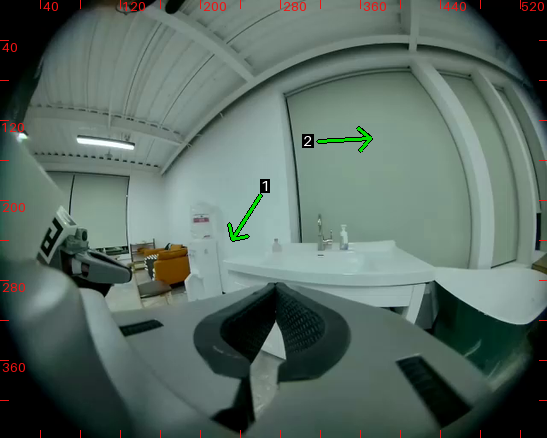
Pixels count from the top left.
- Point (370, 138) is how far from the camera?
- 34.0 in from the camera.
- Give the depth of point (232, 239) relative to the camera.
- Estimated at 56.6 in.
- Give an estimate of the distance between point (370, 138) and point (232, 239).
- It's about 67.4 in.
